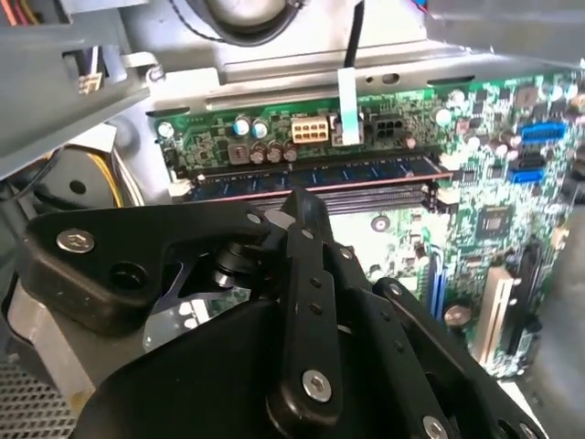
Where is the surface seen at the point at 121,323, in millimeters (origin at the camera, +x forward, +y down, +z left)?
(65, 19, 31)

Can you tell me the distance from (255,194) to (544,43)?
0.406ft

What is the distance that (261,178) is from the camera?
0.191 meters

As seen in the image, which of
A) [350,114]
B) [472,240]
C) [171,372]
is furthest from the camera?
[472,240]

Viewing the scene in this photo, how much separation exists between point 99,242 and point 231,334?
0.106 ft

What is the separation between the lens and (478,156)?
0.205 m

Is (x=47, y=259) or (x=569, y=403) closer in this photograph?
(x=47, y=259)

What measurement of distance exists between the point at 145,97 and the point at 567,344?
0.305 meters

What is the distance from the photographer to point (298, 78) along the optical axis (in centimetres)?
19.5

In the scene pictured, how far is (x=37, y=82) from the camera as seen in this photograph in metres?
0.114

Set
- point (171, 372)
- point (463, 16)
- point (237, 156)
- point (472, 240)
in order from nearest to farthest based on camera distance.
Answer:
point (171, 372)
point (463, 16)
point (237, 156)
point (472, 240)

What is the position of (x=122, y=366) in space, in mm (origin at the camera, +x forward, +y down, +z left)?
(62, 26, 29)

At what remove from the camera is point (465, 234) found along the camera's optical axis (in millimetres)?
231

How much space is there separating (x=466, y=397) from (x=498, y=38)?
11.3 cm

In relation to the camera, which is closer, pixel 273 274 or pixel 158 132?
pixel 273 274

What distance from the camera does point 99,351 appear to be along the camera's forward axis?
6.3cm

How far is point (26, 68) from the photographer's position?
0.359 ft

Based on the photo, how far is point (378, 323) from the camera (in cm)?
8.6

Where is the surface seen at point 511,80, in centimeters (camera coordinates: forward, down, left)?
(18.6, -7.2, -11.4)

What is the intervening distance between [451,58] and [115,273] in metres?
0.195

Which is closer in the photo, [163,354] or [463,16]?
[163,354]

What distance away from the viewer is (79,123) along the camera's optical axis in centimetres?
12.7

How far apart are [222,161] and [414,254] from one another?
13.7cm
